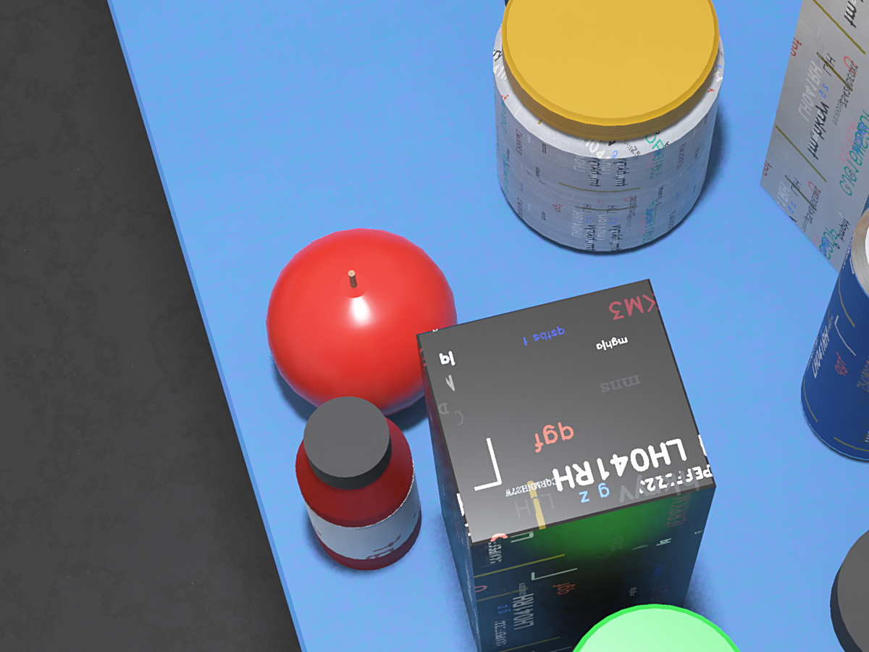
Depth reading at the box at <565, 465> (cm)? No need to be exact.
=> 53 cm
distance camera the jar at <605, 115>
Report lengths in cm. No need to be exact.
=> 66 cm
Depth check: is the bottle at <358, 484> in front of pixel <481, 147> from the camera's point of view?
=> yes
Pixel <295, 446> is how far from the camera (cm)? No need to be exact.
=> 73 cm
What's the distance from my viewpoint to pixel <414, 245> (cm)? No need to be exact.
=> 70 cm
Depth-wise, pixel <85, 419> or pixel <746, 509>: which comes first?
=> pixel <746, 509>
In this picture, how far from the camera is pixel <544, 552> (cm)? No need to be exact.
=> 55 cm
